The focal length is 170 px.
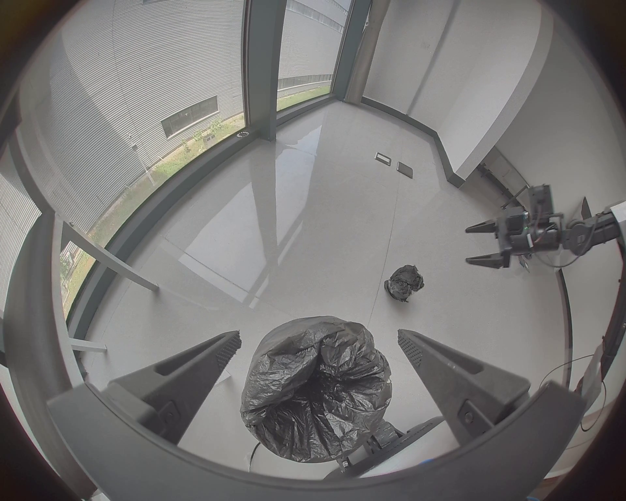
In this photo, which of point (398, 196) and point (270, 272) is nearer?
point (270, 272)

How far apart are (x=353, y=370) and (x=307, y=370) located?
8.6cm

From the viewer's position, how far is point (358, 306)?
0.527 metres

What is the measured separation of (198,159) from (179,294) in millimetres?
612

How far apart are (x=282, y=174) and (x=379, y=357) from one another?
31.27 inches

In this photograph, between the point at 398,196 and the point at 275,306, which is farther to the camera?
the point at 398,196

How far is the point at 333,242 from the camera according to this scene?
627 millimetres

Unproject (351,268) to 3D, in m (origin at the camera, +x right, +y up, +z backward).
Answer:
(0.136, -0.063, -0.587)

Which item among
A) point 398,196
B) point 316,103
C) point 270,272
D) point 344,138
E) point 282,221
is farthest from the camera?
point 316,103

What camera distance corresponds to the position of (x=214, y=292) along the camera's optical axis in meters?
0.470

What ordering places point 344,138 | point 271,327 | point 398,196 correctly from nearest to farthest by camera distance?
point 271,327, point 398,196, point 344,138

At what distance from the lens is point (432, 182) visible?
1017mm

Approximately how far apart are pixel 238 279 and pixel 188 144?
66.1cm

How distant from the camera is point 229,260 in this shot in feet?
1.723

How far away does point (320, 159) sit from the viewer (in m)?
0.867

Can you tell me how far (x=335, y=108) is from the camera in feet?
4.617

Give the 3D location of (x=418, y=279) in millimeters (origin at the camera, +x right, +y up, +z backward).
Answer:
(313, -84, -446)

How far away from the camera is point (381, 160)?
99.6 centimetres

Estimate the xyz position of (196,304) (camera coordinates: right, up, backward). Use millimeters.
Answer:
(-357, -163, -439)

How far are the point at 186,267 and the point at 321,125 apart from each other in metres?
1.289

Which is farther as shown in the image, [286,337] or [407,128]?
[407,128]

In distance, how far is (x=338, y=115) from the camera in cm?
129.0

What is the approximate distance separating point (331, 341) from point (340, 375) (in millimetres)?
81
